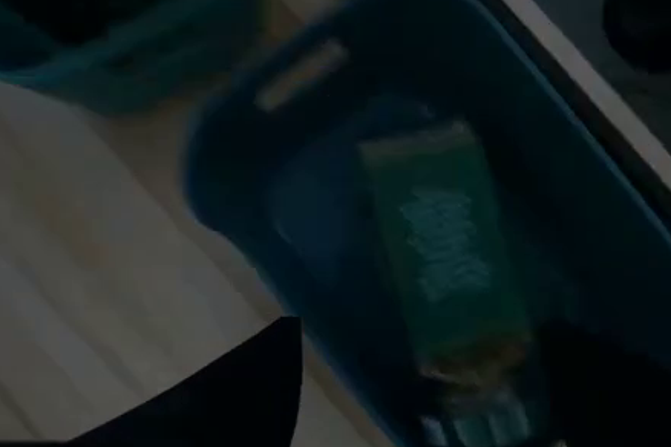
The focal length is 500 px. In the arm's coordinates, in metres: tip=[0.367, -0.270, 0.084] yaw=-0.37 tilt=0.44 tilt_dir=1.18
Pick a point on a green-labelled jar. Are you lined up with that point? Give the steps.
Green-labelled jar: pixel (441, 265)
Where the gripper would land: (414, 323)
Error right in the image ≈ 0.009 m
Error up in the image ≈ 0.018 m
Image right, in the arm's axes = (cos(yaw), sin(yaw)) = (cos(-0.37), sin(-0.37)) = (0.932, -0.362)
Image up, in the arm's axes = (-sin(yaw), cos(yaw)) = (0.362, 0.932)
Move = error right * image right + error up * image up = 0.009 * (0.932, -0.362) + 0.018 * (0.362, 0.932) = (0.015, 0.014) m
Target = tip + move = (0.367, -0.270) + (0.015, 0.014) = (0.382, -0.256) m
Distance to move = sqrt(0.015^2 + 0.014^2) = 0.021 m
Lined up (within 0.02 m)? 0.021 >= 0.02, so no
